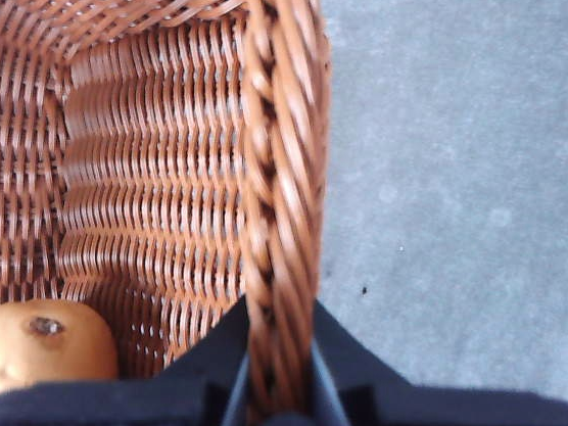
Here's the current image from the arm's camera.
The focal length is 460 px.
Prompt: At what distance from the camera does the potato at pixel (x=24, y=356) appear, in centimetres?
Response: 16

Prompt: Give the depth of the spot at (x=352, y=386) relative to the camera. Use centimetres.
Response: 7

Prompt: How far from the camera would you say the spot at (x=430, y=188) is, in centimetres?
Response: 27

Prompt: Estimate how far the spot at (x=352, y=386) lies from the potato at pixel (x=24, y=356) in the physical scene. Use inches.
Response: 5

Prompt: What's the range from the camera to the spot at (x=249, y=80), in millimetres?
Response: 96

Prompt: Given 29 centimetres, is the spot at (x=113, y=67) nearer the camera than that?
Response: yes

